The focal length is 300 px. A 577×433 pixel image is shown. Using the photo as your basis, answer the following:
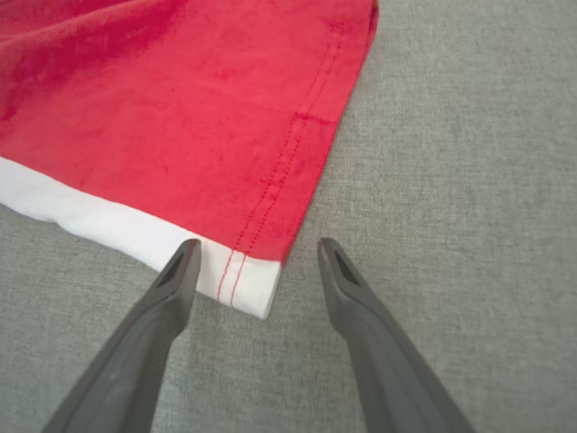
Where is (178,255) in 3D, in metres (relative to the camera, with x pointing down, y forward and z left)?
(0.013, 0.093, 0.036)

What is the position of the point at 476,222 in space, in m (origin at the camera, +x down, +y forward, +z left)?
(0.002, 0.106, -0.065)

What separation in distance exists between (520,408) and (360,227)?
0.227ft

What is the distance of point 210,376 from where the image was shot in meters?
0.096

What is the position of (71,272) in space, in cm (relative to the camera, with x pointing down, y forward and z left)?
(2.3, 11.4, 8.9)

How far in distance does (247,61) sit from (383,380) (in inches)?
5.46

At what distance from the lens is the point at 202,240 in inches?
4.30

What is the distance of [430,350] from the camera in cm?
9.3

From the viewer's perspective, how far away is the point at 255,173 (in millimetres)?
118

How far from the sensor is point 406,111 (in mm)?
125

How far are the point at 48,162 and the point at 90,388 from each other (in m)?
0.122

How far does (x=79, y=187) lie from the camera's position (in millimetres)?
123

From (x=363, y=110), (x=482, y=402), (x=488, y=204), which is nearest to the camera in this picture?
(x=482, y=402)

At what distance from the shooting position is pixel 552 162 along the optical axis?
0.362ft

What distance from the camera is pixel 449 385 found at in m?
0.089

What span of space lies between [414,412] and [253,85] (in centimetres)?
13.0

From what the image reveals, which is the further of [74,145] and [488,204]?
[74,145]

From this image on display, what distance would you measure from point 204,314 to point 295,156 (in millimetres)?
69

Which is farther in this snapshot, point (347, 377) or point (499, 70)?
point (499, 70)

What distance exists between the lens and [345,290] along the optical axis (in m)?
0.083

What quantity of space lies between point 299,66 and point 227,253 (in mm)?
91

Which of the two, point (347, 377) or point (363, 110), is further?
point (363, 110)

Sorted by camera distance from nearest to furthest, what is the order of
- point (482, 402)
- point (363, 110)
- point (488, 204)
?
point (482, 402) < point (488, 204) < point (363, 110)
